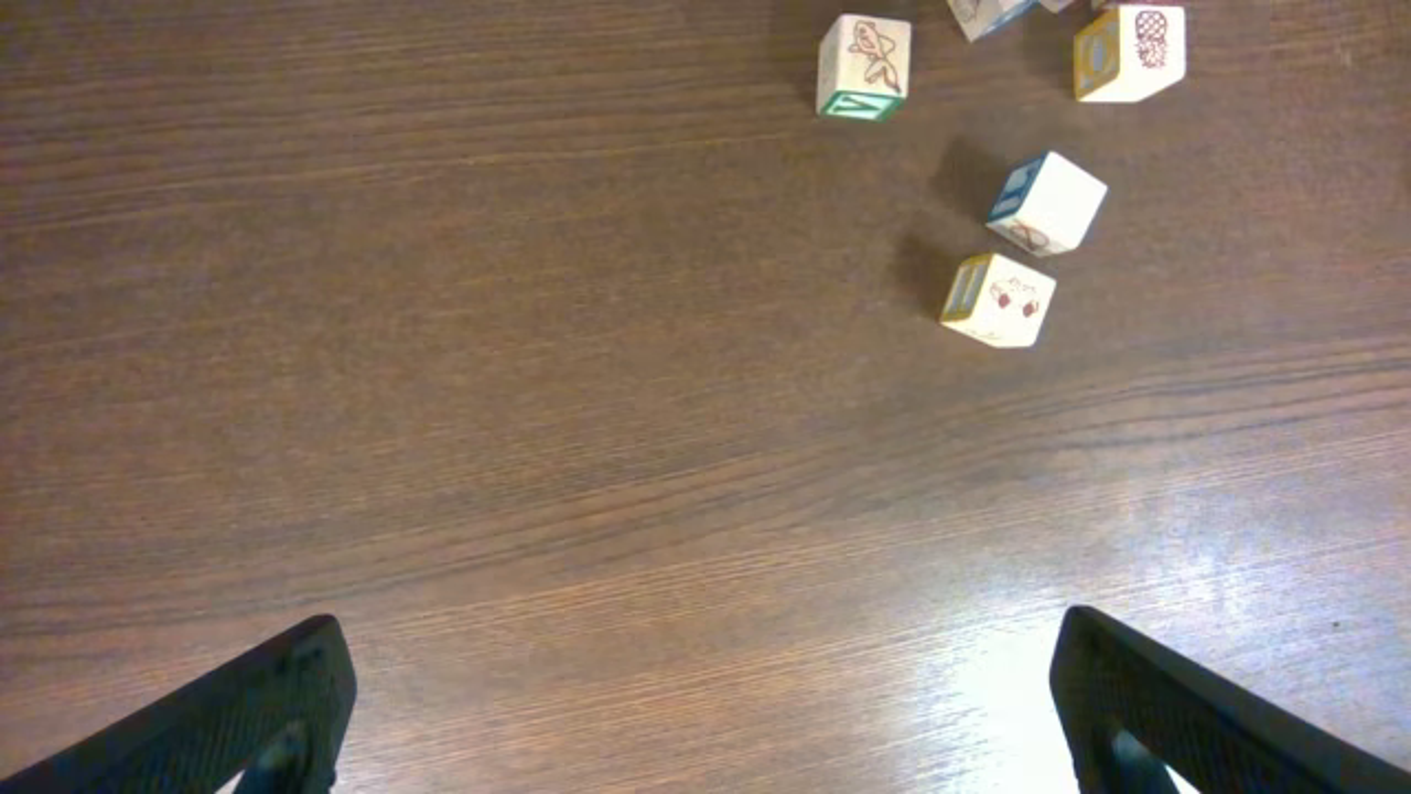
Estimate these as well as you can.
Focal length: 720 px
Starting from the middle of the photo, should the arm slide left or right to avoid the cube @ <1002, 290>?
Left.
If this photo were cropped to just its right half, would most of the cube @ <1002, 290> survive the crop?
Yes.
